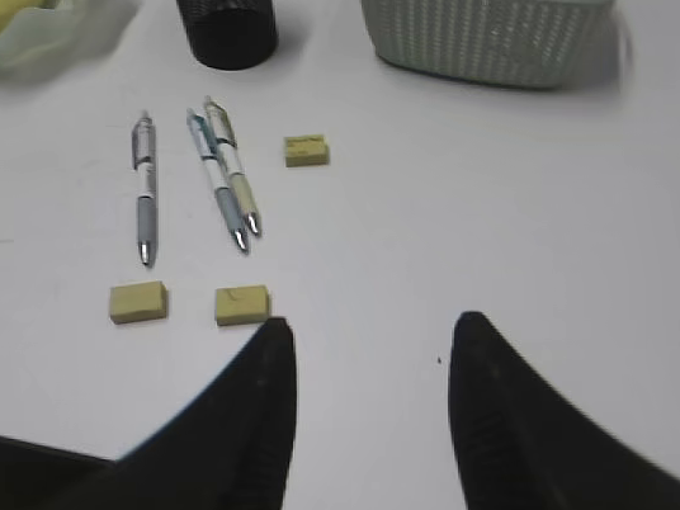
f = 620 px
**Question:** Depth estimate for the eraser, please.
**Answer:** Roughly 0.376 m from the viewpoint.

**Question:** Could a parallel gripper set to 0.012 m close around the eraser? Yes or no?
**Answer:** no

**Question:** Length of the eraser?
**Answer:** It's about 0.032 m long.

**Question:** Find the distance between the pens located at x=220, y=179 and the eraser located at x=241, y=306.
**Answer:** Roughly 0.108 m.

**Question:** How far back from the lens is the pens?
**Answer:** 0.440 m from the camera.

